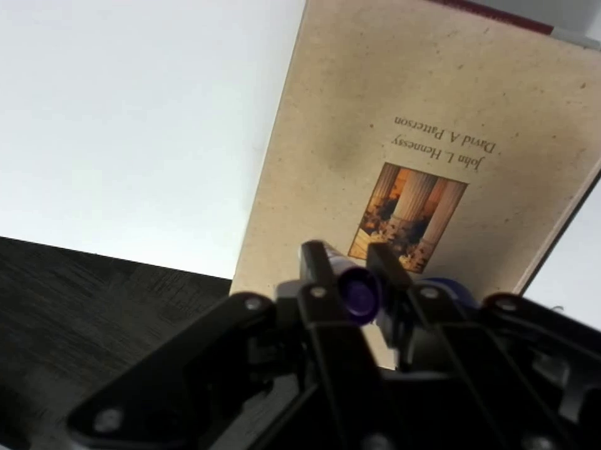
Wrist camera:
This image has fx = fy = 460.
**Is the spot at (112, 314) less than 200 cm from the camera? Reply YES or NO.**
YES

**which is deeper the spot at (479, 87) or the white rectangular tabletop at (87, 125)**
white rectangular tabletop at (87, 125)

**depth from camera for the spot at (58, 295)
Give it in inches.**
47.1

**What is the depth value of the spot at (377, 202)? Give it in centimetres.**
28.9

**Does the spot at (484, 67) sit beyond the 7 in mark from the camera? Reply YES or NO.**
YES

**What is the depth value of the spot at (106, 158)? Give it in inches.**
14.6

